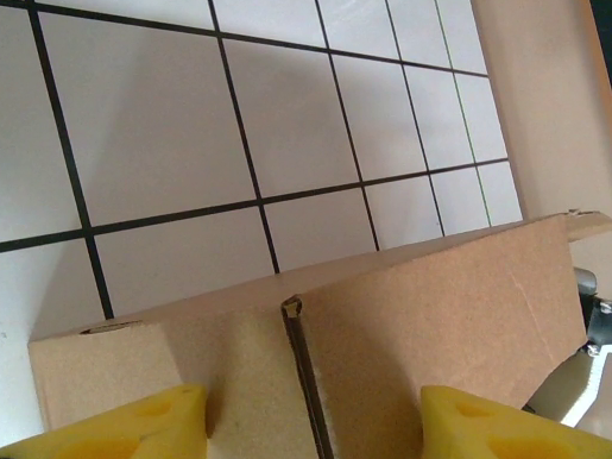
The depth at the raised wall at pixel [448, 329] is 106 millimeters.
Between point [73, 32] and point [426, 452], the one that lies farther from the camera is point [73, 32].
The actual distance between the raised wall at pixel [448, 329] and point [189, 296] is close to 154 millimeters.
Between point [563, 255] and point [111, 183], the greater distance from the camera belongs to point [111, 183].
